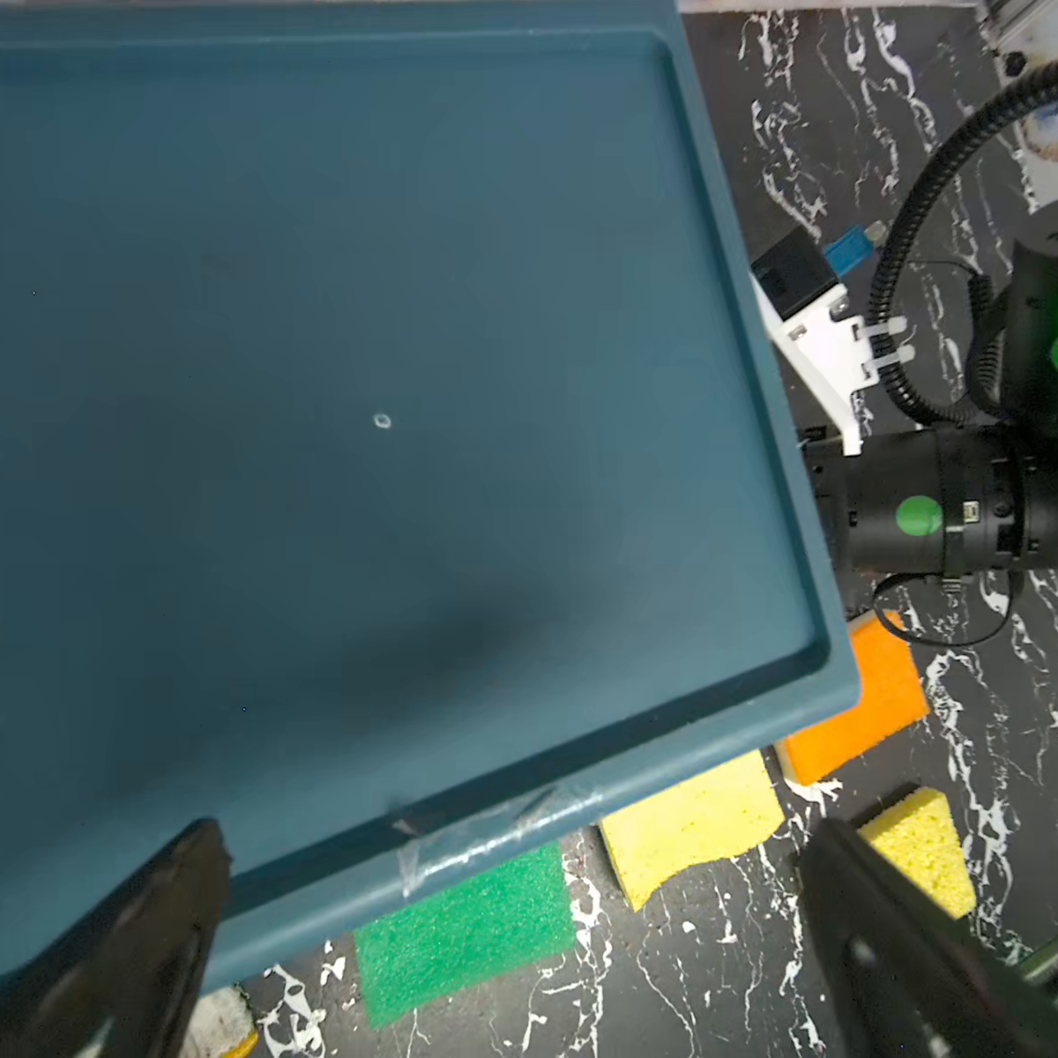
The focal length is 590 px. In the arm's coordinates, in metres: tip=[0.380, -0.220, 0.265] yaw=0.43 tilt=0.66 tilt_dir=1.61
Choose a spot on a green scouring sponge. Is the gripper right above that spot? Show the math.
Green scouring sponge: at (501, 920)
Going straight down, the gripper lands at: (480, 794)
Offset right in the picture: about 0.058 m
Offset up in the picture: about -0.121 m
Picture right, in the arm's axes = (cos(yaw), sin(yaw)) = (cos(0.43), sin(0.43)) = (0.909, 0.417)
Picture up, in the arm's axes = (-sin(yaw), cos(yaw)) = (-0.417, 0.909)
Move = offset right * picture right + offset up * picture up = 0.058 * (0.909, 0.417) + (-0.121) * (-0.417, 0.909) = (0.103, -0.086) m
Target = tip + move = (0.380, -0.220) + (0.103, -0.086) = (0.483, -0.306) m
Length of the move = sqrt(0.103^2 + (-0.086)^2) = 0.134 m
Lined up (within 0.02 m)? 0.134 >= 0.02, so no
